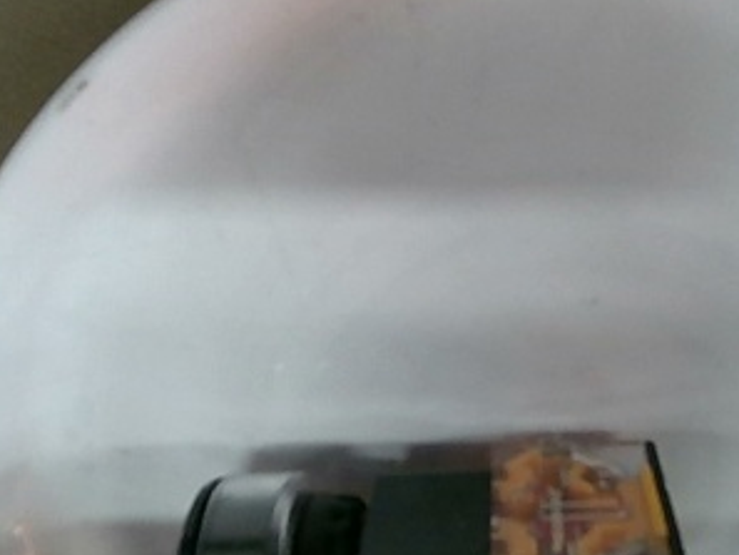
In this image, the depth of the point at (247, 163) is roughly 137 mm.
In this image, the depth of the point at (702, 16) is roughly 123 mm.
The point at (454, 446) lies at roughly 151 mm from the camera.
